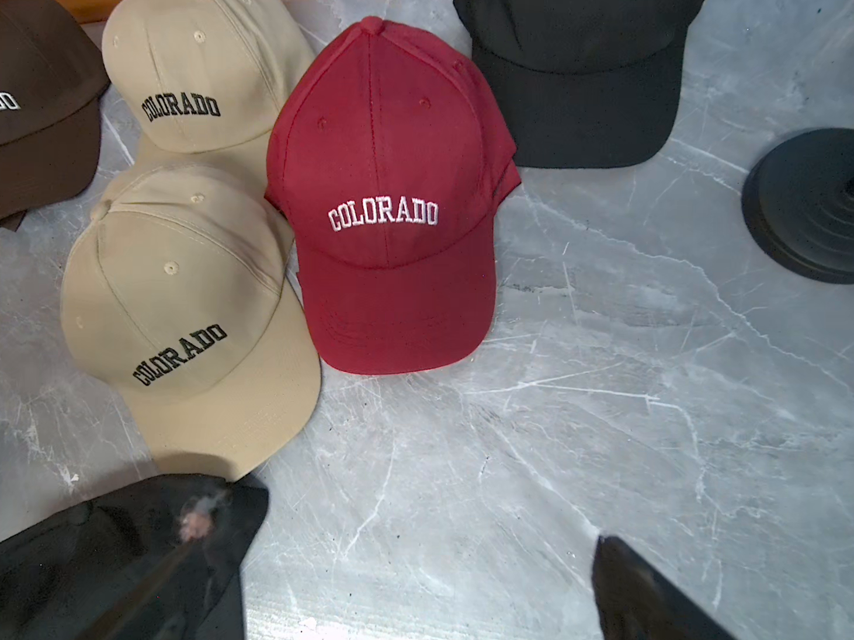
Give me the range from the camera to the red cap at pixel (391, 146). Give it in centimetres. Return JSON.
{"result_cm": 25.9}

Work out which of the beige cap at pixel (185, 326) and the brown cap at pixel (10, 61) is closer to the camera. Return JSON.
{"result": "beige cap"}

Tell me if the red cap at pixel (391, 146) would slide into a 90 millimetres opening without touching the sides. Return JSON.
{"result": false}

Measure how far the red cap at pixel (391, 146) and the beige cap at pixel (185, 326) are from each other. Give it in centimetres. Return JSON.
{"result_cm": 19.5}

